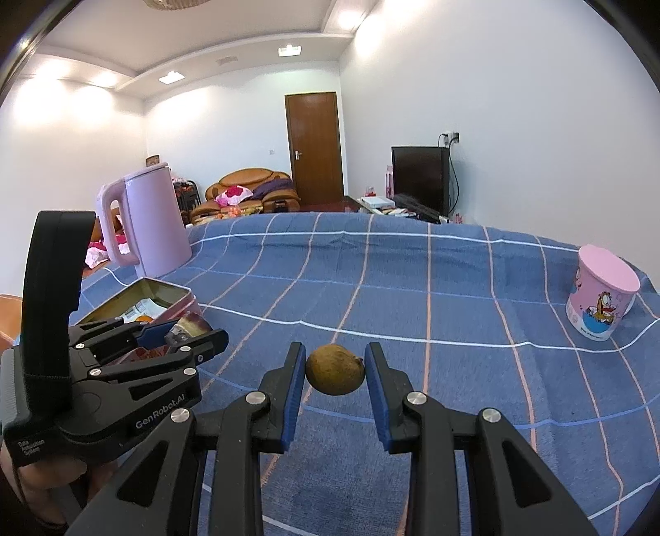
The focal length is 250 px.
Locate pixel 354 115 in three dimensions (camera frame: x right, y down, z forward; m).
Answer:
(0.315, -2.478, 3.125)

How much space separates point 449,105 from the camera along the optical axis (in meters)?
1.223

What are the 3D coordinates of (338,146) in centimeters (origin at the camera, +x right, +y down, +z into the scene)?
(9.3, -237.8, 395.7)

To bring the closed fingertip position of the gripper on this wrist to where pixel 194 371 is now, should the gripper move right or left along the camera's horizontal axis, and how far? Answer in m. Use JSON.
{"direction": "left", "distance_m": 0.073}

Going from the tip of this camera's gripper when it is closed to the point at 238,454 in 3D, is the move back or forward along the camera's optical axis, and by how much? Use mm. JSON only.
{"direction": "back", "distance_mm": 78}

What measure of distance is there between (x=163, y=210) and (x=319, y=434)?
0.465m

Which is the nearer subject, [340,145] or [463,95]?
[463,95]

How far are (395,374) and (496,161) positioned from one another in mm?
1428

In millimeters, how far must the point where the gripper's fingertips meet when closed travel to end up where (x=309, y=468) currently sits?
83

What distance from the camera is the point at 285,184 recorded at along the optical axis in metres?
3.408

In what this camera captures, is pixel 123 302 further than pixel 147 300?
No

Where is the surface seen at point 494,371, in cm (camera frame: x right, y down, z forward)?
(14.0, 7.6, 17.6)

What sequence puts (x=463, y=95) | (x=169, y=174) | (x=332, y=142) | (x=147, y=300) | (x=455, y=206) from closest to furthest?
(x=147, y=300)
(x=169, y=174)
(x=463, y=95)
(x=455, y=206)
(x=332, y=142)

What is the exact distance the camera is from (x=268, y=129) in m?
3.565

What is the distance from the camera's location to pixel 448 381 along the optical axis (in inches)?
7.07

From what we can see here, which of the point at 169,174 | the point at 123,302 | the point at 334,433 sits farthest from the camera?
the point at 169,174

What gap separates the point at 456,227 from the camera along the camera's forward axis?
33.3 cm

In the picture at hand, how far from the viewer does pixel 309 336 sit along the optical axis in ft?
0.810

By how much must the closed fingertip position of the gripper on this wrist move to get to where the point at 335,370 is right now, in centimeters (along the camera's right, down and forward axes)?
(0.0, 0.2, -2.1)

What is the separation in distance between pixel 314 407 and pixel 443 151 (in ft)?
5.094

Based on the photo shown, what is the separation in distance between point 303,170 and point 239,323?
14.024 ft

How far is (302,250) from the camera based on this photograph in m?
0.390

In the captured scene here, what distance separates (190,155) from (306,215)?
4359 millimetres

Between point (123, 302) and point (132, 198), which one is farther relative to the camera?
point (132, 198)

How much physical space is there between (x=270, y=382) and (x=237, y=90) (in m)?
4.733

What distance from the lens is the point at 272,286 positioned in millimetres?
342

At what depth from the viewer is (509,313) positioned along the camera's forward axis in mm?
243
